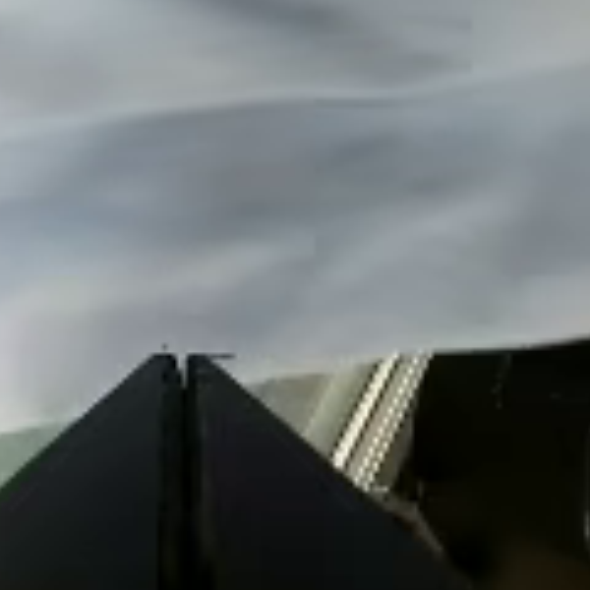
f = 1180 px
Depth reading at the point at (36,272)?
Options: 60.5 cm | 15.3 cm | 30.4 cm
30.4 cm

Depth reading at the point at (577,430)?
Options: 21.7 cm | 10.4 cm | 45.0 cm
45.0 cm

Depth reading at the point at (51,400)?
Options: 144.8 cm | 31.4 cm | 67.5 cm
31.4 cm

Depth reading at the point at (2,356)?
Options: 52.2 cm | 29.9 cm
29.9 cm

